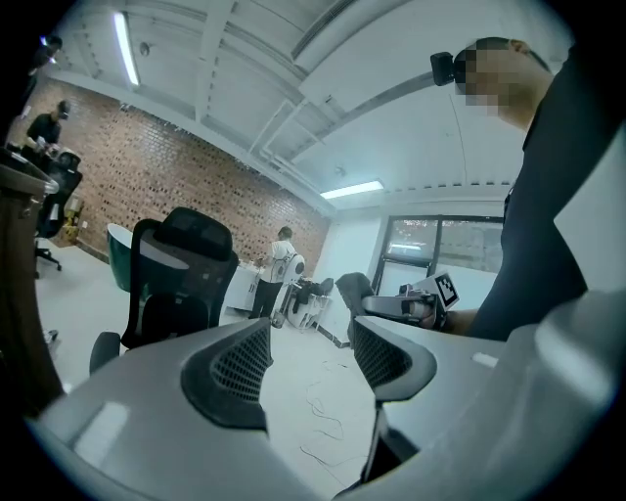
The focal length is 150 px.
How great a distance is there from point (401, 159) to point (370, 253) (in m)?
1.65

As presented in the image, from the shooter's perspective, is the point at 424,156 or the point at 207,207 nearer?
the point at 424,156

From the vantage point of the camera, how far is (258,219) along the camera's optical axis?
263.5 cm

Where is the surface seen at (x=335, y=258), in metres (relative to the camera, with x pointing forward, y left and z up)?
(3.191, -0.464, -0.231)

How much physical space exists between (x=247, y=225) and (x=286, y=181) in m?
1.16

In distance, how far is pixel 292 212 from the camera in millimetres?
3078

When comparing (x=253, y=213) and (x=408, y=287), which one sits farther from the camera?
(x=253, y=213)

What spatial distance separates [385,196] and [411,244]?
3.420 feet

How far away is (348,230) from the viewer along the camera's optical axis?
3.19 metres

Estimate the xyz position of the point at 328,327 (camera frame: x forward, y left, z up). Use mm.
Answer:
(2691, -283, -1555)

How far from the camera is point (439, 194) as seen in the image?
1.89 m

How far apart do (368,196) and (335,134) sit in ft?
5.34

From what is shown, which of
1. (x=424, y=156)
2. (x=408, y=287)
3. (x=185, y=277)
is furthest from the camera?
(x=424, y=156)

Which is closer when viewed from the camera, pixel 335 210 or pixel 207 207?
pixel 207 207

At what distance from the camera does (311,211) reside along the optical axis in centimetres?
336.4

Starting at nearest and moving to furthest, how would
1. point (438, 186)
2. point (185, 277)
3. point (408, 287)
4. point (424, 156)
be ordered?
point (408, 287), point (185, 277), point (424, 156), point (438, 186)

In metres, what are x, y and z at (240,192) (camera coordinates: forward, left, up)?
(2.379, 1.306, 0.995)

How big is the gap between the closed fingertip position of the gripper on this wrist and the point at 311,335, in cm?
284.6

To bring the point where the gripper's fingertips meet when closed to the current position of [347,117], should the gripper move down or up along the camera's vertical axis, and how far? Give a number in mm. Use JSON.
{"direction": "up", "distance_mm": 1607}

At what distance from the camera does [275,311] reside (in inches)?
101.84

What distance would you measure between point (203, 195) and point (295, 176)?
1.65 metres

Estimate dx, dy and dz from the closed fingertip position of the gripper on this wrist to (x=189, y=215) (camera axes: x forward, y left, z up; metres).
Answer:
(0.413, 0.547, 0.194)

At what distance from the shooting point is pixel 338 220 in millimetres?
3513

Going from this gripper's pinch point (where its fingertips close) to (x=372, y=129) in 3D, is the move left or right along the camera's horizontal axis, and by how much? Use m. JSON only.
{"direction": "right", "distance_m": 0.716}

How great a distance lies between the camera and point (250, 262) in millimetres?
2597

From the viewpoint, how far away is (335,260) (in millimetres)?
3174

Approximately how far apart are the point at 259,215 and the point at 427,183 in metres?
2.99
